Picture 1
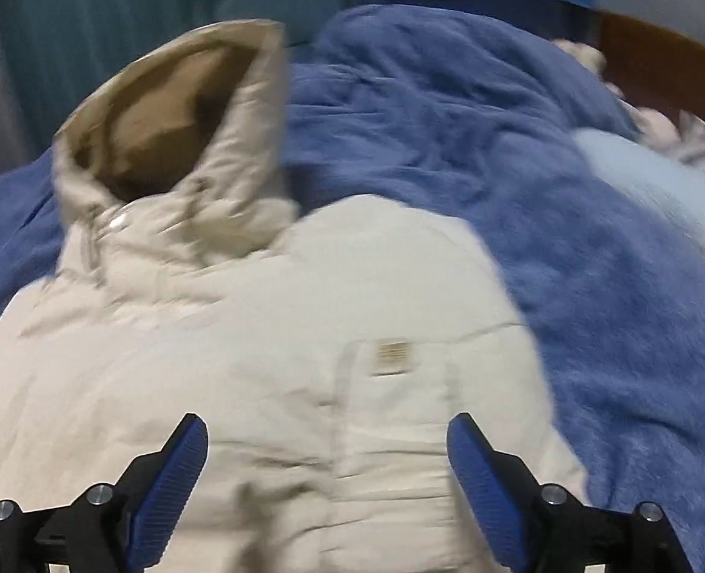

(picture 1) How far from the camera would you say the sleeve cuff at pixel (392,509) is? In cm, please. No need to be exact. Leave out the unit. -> 14
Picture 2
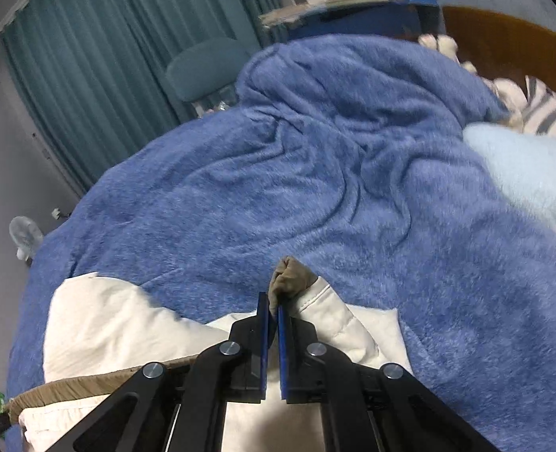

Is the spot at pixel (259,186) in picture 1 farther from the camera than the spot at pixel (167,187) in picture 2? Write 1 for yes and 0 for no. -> 0
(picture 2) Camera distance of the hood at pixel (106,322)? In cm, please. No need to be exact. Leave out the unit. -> 20
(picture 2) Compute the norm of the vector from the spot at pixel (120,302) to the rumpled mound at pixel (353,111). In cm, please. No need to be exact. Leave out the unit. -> 45
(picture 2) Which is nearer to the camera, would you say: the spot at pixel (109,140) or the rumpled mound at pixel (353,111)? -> rumpled mound at pixel (353,111)
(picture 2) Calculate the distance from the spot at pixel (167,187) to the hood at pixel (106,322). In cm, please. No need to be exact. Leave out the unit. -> 34
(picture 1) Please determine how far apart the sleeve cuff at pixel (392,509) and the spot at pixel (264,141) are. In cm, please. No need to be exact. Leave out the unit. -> 30
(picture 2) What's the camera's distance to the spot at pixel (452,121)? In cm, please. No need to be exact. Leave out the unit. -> 31
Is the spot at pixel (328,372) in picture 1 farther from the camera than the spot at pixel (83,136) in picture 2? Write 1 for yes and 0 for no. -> 0
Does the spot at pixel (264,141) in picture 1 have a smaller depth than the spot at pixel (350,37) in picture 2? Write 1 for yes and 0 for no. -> 1
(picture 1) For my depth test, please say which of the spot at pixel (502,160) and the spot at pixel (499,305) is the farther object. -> spot at pixel (502,160)
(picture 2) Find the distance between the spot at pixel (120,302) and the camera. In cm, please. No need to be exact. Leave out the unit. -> 22
